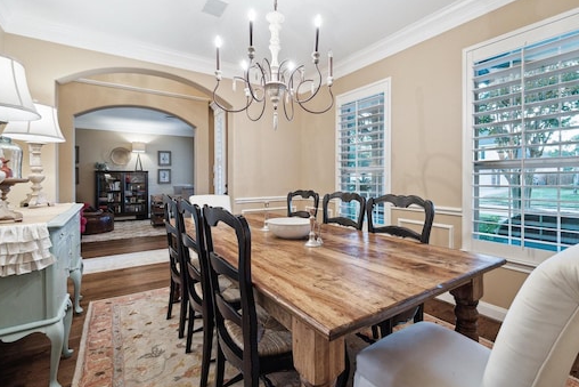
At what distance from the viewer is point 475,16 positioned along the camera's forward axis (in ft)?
7.81

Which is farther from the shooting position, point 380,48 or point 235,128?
point 235,128

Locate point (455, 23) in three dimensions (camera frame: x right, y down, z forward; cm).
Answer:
(152, -156, 251)

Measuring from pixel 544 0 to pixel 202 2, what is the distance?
8.83 feet

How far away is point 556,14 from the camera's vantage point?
1945 millimetres

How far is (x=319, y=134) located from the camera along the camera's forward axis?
417 cm

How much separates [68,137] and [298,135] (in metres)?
3.63

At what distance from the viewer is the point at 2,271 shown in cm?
141

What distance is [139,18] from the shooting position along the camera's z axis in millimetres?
2715

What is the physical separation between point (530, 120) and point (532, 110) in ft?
0.30

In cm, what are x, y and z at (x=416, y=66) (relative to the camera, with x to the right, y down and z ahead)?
(131, -131, 285)

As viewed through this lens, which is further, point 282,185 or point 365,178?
point 282,185

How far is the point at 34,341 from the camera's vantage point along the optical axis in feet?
7.22

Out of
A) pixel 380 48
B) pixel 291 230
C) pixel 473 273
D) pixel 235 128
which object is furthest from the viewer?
pixel 235 128

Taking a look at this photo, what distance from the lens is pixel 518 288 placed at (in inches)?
86.3

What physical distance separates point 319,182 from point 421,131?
1694mm

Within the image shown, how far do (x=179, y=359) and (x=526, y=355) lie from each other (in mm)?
1954

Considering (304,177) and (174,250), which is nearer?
(174,250)

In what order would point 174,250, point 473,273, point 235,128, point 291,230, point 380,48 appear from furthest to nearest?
point 235,128 → point 380,48 → point 174,250 → point 291,230 → point 473,273

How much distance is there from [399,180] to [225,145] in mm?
2600

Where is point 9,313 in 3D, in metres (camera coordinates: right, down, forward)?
(-1.39, 0.59, 1.48)

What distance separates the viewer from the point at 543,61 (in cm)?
198

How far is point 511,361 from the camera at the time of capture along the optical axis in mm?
684
